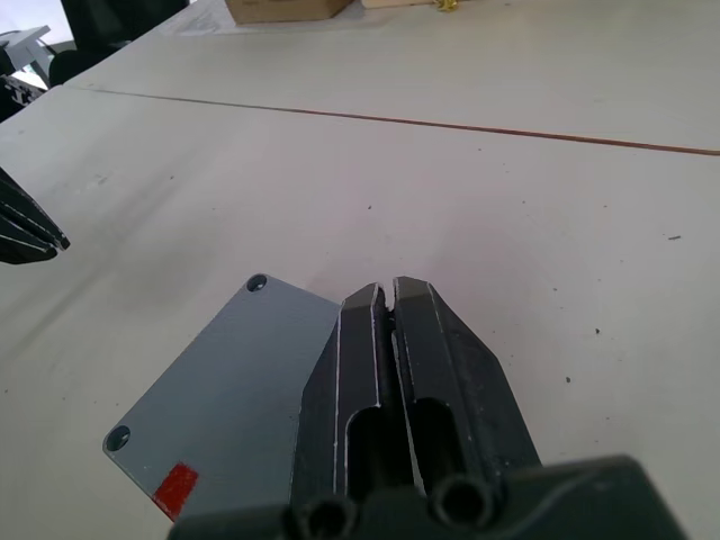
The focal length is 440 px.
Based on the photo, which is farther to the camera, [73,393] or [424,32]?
[424,32]

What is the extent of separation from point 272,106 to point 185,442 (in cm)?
28.9

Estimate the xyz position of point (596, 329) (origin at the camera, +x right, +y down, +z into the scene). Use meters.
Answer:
(0.088, 0.023, 0.167)

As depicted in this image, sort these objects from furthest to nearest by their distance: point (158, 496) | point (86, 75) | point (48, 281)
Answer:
point (86, 75)
point (48, 281)
point (158, 496)

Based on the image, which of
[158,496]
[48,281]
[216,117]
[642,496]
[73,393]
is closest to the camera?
[642,496]

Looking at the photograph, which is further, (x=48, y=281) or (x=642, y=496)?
(x=48, y=281)

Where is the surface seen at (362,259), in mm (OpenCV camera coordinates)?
(-1, -4, 211)

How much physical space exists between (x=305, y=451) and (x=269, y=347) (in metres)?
0.065

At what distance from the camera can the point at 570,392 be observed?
15.2 centimetres

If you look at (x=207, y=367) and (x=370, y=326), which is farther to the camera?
(x=207, y=367)

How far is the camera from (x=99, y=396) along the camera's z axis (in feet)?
0.620

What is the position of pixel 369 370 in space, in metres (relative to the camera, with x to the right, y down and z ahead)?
(0.001, 0.016, 0.068)

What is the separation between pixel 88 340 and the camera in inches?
8.43

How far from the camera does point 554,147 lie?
24.2 cm

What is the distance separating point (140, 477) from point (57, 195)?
0.295 metres

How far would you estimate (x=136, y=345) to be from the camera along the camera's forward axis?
0.676ft

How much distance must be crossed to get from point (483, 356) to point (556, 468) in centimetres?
2.1

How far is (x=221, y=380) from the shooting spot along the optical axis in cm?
12.0

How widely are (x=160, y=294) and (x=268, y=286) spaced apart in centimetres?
11.0

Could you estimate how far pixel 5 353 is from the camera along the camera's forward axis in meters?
0.217

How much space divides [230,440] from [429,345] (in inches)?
2.52

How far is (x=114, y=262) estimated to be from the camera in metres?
0.254

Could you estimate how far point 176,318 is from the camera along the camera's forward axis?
0.213m
